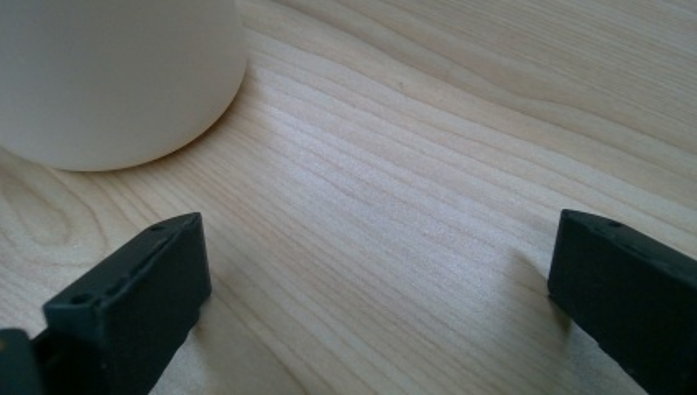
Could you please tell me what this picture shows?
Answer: The picture shows a light wood-grain surface with the lower part of a smooth, rounded, whitish object at the upper left and two dark gripper fingers at the lower edges.
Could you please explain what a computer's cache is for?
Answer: A cache keeps recently or frequently used data close at hand so that it can be accessed more quickly.
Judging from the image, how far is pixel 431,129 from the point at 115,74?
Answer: 9.4 cm
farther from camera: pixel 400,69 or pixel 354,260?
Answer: pixel 400,69
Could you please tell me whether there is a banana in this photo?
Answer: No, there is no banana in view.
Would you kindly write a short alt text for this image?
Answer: A robot gripper's open black fingers above a pale wooden surface, near a rounded off-white object.
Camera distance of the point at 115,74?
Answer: 8.6 cm
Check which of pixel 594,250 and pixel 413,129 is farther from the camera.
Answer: pixel 413,129
